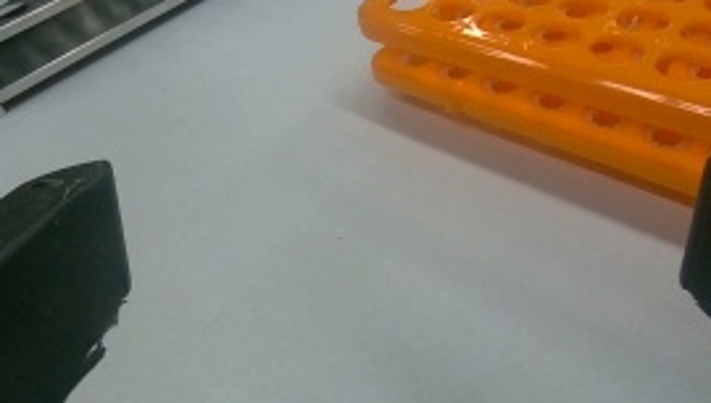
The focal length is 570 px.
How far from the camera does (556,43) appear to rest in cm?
20.8

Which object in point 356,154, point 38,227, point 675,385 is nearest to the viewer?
point 38,227

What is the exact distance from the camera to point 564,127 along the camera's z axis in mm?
208

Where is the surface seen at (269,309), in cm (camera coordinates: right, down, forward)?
(-3.0, 3.7, 20.1)

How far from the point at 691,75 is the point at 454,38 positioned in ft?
0.269

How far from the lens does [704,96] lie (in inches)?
6.67

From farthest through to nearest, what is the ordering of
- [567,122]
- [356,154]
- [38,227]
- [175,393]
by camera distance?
1. [356,154]
2. [567,122]
3. [175,393]
4. [38,227]

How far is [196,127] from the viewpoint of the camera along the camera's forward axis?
28.4 centimetres

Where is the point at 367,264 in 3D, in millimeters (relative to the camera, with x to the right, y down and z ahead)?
(4, 23, 207)

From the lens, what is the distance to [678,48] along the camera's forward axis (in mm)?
187

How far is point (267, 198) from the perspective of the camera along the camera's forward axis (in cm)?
24.0

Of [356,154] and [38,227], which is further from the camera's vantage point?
[356,154]

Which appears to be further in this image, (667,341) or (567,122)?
(567,122)

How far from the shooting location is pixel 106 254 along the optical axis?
0.264ft

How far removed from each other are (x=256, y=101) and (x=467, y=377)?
0.594 feet

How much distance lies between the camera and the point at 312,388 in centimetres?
17.7

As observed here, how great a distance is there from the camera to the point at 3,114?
32.1 cm

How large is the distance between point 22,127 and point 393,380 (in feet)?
0.832

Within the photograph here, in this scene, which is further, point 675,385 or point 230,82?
point 230,82

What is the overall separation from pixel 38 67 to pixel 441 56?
0.793 ft

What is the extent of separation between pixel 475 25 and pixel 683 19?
73 millimetres

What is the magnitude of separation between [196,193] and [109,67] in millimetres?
144

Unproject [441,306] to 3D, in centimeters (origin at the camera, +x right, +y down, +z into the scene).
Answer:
(2.8, 3.5, 19.0)
